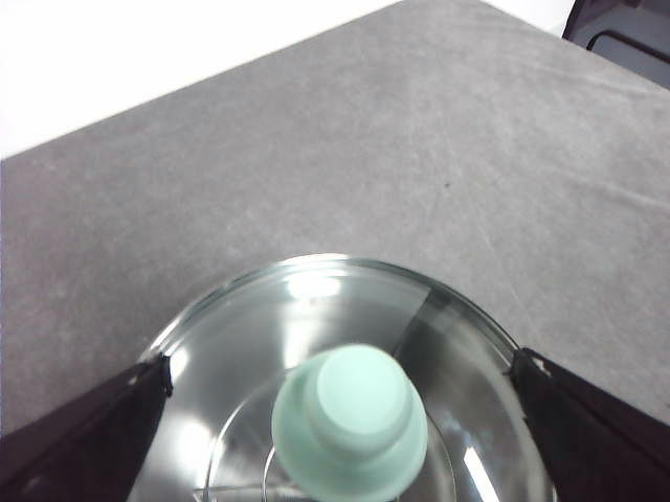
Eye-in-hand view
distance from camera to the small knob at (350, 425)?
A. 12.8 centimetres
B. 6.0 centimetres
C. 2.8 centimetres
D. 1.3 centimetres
A
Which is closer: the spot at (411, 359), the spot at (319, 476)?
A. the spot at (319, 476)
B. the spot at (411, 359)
A
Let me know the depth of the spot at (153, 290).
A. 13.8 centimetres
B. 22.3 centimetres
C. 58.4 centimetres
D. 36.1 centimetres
D
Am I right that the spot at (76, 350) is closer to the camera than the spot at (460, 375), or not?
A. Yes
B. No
B
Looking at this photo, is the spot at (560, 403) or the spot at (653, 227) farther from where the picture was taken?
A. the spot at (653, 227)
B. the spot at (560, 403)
A
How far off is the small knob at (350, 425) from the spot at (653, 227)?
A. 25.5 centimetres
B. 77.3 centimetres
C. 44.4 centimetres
C
